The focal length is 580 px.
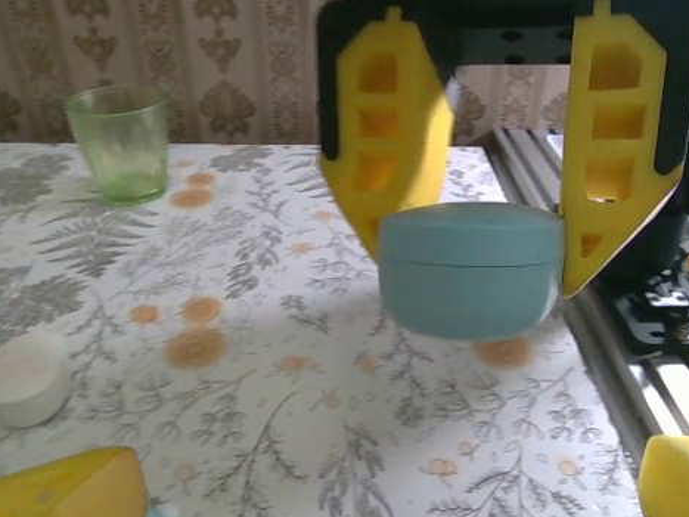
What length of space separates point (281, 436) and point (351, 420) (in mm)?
41

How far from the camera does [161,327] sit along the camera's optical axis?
40.1 cm

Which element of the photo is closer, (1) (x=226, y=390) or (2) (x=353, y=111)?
(2) (x=353, y=111)

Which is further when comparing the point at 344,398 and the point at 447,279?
the point at 344,398

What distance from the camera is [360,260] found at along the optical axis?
46.8 centimetres

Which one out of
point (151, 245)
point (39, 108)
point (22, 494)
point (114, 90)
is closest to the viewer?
point (22, 494)

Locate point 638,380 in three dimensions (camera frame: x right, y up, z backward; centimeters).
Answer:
(18.7, -7.8, -35.3)

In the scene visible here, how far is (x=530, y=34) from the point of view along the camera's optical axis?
0.162 meters

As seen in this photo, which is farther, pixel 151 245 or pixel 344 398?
pixel 151 245

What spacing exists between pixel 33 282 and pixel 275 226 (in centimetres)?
19.2

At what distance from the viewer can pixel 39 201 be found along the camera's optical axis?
554 millimetres

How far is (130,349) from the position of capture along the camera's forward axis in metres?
0.382

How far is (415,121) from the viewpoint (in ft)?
0.457

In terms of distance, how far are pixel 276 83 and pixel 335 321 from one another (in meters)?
0.384

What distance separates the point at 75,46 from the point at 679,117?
701mm

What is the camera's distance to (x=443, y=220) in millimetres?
121

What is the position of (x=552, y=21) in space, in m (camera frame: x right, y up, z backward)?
(0.058, 0.065, -0.155)

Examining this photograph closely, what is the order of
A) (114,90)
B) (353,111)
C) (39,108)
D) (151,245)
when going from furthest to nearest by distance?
(39,108), (114,90), (151,245), (353,111)

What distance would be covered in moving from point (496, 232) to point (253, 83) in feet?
2.043

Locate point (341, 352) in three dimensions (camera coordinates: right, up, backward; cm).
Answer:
(-0.2, -6.1, -37.8)

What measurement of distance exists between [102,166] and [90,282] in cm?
12.7

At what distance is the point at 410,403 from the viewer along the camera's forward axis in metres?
0.340

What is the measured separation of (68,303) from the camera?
42.4 centimetres
